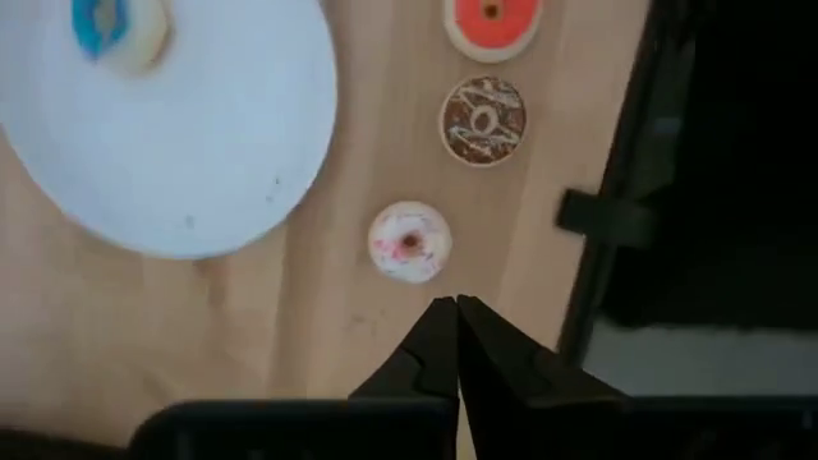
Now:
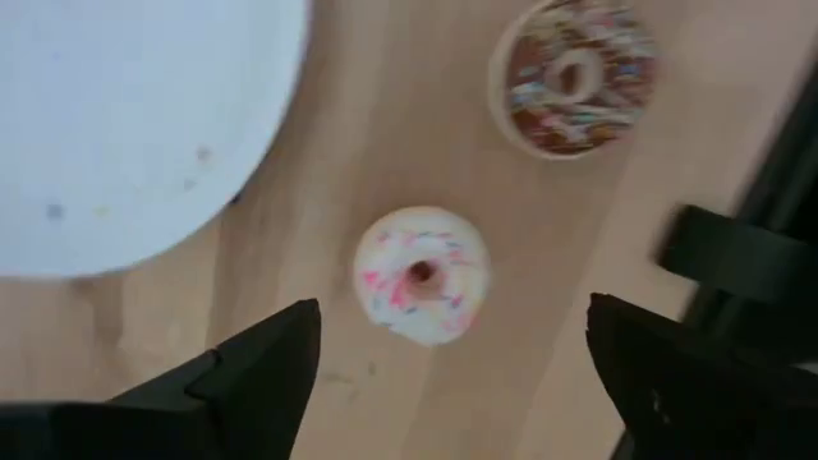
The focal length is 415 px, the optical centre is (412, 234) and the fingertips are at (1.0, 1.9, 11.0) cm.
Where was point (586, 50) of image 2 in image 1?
[488, 106]
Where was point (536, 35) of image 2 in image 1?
[461, 99]
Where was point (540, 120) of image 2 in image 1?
[469, 145]
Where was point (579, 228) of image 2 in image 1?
[504, 207]
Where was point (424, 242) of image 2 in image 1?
[409, 220]
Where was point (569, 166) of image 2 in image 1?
[491, 171]
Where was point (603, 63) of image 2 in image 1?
[497, 112]
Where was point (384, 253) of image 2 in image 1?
[386, 228]
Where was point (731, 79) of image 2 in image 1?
[581, 115]
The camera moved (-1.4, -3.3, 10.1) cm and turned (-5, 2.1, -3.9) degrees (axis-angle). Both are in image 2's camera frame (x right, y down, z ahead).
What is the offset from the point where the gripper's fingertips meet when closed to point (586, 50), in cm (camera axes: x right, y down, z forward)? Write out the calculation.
In image 1: (488, 106)
Lens distortion: small
Without the rotation = (488, 106) rotated by (5, -2.1, 3.9) degrees = (484, 71)
Shift in x = 484 - 586 = -102 px
Pixels from centre = 484 - 412 = 72 px
Depth = (focal length * move right - pixels from centre * move ahead) / shift = (415 * (-1.4) - 72 * 10.1) / (-102) = (-581 - 727.2) / (-102) = -1308.2 / (-102) = 12.8 cm
Right of the camera = (x - centre x) * depth / focal length = (586 - 412) * 12.8 / 415 = 5.4 cm
Down from the camera = (y - centre y) * depth / focal length = (50 - 234) * 12.8 / 415 = -5.7 cm
From the fingertips = (right, down, depth) - fingertips = (5.4, -5.7, 12.8) - (1.0, 1.9, 11.0) = (4.4, -7.6, 1.8) cm
Would the fingertips close on that exact spot? no
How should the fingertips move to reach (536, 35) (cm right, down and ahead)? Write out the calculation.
In image 1: (461, 99)
Lens distortion: small
Without the rotation = (461, 99) rotated by (5, -2.1, 3.9) degrees = (458, 62)
Shift in x = 458 - 536 = -78 px
Pixels from centre = 458 - 412 = 46 px
Depth = (focal length * move right - pixels from centre * move ahead) / shift = (415 * (-1.4) - 46 * 10.1) / (-78) = (-581 - 464.6) / (-78) = -1045.6 / (-78) = 13.4 cm
Right of the camera = (x - centre x) * depth / focal length = (536 - 412) * 13.4 / 415 = 4.0 cm
Down from the camera = (y - centre y) * depth / focal length = (35 - 234) * 13.4 / 415 = -6.4 cm
From the fingertips = (right, down, depth) - fingertips = (4.0, -6.4, 13.4) - (1.0, 1.9, 11.0) = (3.0, -8.3, 2.4) cm
Would the fingertips close on that exact spot? no
